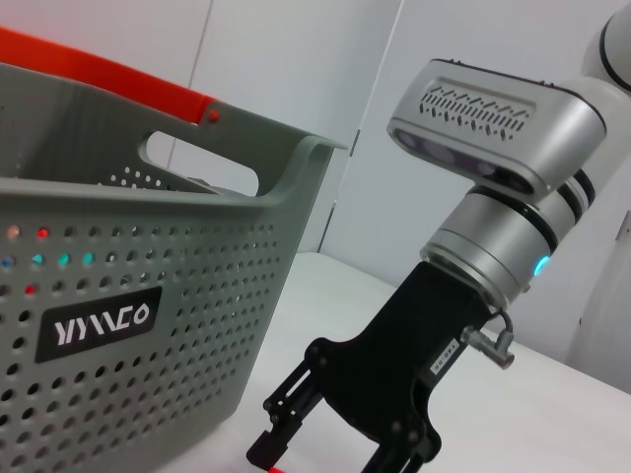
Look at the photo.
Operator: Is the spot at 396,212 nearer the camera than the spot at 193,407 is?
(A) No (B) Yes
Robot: (A)
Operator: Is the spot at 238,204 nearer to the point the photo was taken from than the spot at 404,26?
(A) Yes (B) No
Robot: (A)
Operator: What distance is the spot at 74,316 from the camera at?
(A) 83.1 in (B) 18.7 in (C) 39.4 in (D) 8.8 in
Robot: (D)
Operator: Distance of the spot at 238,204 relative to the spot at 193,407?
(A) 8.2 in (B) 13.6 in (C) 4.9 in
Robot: (C)
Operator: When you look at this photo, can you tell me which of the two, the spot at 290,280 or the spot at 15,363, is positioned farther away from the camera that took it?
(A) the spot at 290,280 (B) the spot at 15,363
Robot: (A)
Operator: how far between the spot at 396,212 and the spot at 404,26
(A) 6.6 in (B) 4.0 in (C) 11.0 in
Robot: (C)
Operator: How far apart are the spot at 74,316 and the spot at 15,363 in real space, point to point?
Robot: 1.0 in.
